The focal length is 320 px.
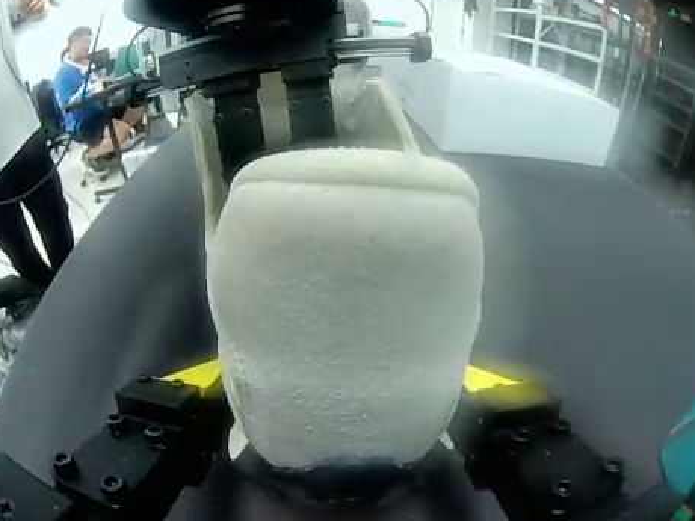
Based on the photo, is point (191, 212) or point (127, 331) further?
point (191, 212)

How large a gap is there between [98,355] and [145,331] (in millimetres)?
36

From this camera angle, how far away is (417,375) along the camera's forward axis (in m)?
0.071

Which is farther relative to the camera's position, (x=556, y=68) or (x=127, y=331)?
(x=556, y=68)

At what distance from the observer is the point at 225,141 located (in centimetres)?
13.2

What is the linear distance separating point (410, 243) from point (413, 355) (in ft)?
0.087

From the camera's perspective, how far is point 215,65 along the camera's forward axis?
108 millimetres

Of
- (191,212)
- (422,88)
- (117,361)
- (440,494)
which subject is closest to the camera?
(440,494)

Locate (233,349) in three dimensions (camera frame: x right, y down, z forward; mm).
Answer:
(-27, 21, 70)

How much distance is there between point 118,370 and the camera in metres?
0.134

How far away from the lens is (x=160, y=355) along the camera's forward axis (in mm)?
144

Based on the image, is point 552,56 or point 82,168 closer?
point 82,168

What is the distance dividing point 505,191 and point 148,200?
34.6 cm

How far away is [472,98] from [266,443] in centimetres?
35.0

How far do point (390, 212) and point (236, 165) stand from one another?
104 millimetres

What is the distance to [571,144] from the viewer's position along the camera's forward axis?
0.333m

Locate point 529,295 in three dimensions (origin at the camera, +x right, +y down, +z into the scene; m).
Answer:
(0.115, 0.023, 0.178)

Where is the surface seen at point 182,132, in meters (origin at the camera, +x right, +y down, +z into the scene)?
(-0.257, -0.197, 0.419)

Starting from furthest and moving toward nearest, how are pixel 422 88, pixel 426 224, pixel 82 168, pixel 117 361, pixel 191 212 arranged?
pixel 82 168, pixel 422 88, pixel 191 212, pixel 117 361, pixel 426 224

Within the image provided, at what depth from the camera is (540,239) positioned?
0.220 meters

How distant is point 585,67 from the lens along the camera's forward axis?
2369mm

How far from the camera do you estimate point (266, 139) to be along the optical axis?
5.35 inches
